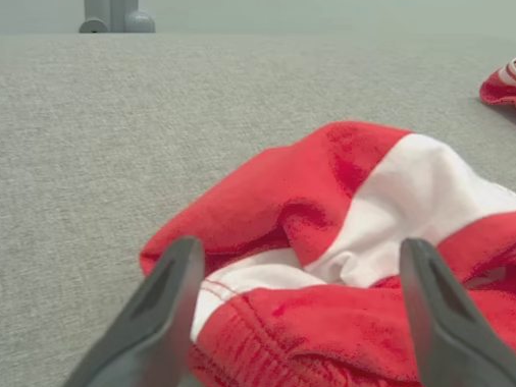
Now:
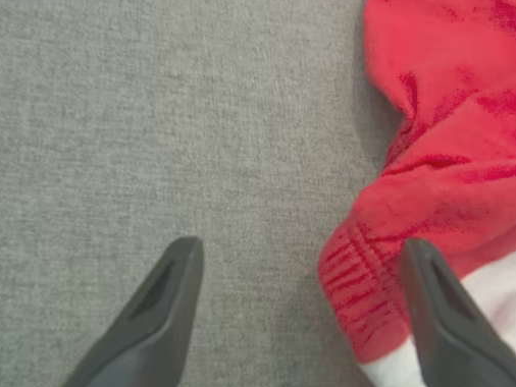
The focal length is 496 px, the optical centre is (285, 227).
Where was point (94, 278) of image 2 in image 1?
out of view
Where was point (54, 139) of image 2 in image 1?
out of view
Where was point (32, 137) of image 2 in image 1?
out of view
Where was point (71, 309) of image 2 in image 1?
out of view
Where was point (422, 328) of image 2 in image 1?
on the gripper
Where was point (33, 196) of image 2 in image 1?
out of view
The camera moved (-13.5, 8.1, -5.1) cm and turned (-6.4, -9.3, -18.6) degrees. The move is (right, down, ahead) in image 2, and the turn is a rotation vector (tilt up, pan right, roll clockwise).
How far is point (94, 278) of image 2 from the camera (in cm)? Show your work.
In image 1: out of view, so can't triangulate
Depth by eye ≈ 13.3 cm
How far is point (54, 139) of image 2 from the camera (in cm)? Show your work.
In image 1: out of view, so can't triangulate
Depth by eye ≈ 14.7 cm
